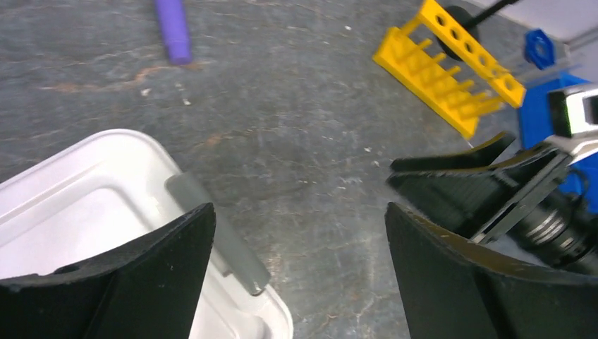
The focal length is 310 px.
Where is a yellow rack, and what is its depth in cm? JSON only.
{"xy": [401, 56], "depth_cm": 50.4}
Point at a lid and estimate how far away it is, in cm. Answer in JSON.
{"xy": [94, 188], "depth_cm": 19.7}
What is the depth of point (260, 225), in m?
0.39
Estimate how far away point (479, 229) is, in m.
0.24
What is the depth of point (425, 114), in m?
0.53
